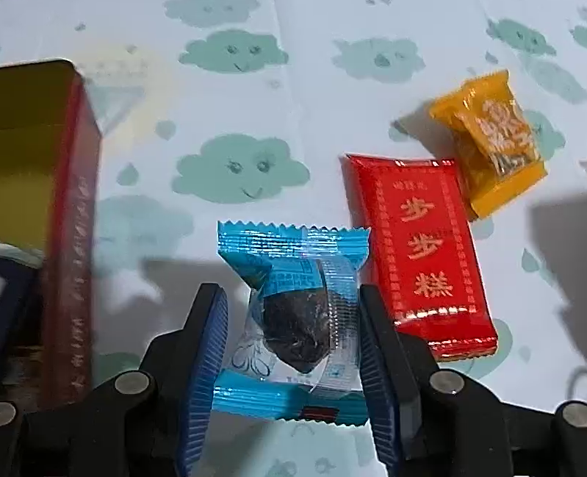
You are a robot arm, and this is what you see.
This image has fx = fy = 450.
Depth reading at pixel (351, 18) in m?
About 0.299 m from the camera.
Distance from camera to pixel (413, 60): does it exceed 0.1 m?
yep
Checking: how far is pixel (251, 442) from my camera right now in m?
I'd estimate 0.174 m.
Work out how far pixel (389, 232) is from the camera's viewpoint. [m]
0.207 m from the camera.
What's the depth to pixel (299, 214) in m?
I'd estimate 0.223 m.
